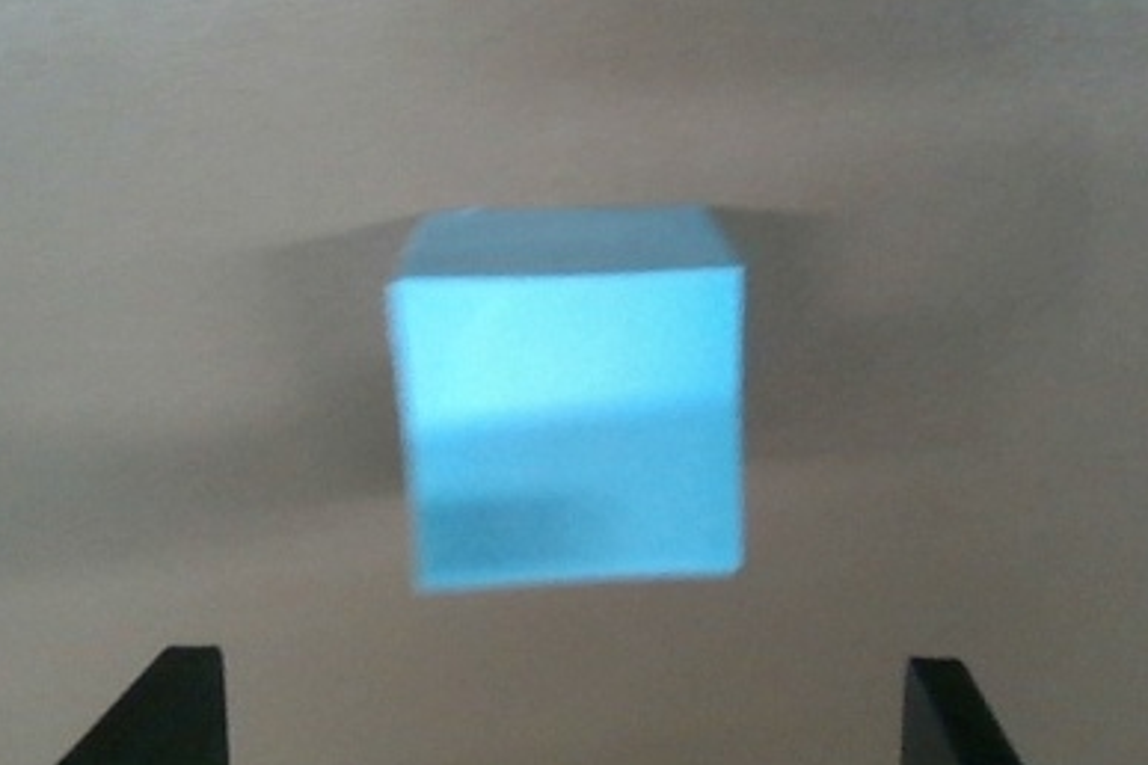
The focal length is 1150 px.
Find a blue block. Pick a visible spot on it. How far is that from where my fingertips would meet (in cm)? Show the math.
Where the fingertips would meet: pixel (566, 723), depth ~ 16.4 cm
Blue block: pixel (571, 404), depth ~ 20.9 cm
Ahead = object depth - fingertip depth = 20.9 - 16.4 = 4.5 cm
Right of the fingertips ~ -0.2 cm
Down from the fingertips ~ -4.1 cm
Straight-line distance = sqrt(ahead**2 + right**2 + down**2) = sqrt(4.5**2 + (-0.2)**2 + (-4.1)**2) = 6.1 cm
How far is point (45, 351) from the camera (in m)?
0.254
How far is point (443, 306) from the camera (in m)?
0.202
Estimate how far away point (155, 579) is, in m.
0.269
